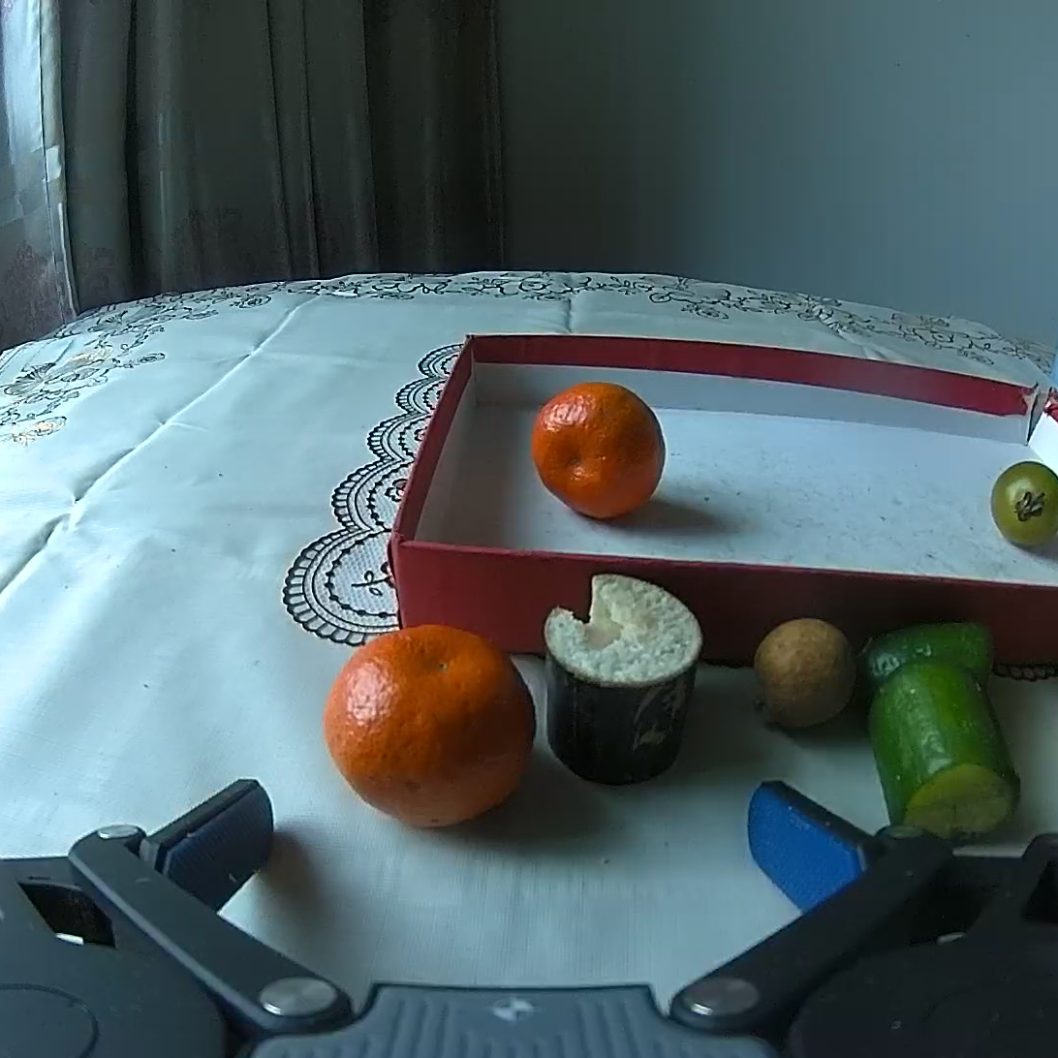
1. What gripper opening do I need for the loose orange at (x=429, y=721)? Measure in centimeters.
4.1
2. For this image, determine the depth of the loose orange at (x=429, y=721). Measure in centimeters.
13.5
